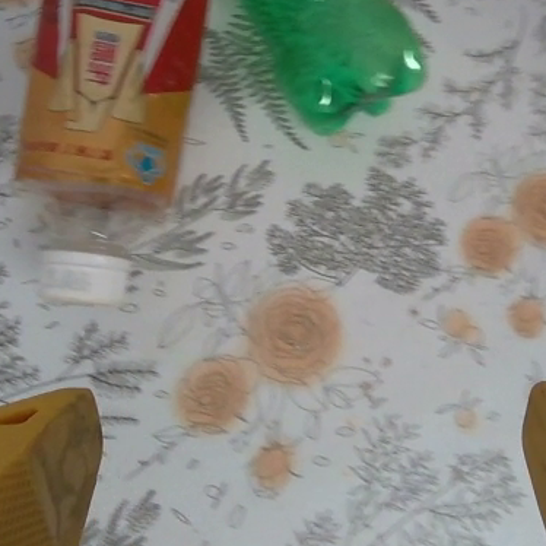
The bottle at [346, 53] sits 6.3 inches from the gripper's fingertips.
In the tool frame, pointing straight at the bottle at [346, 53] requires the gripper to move up.
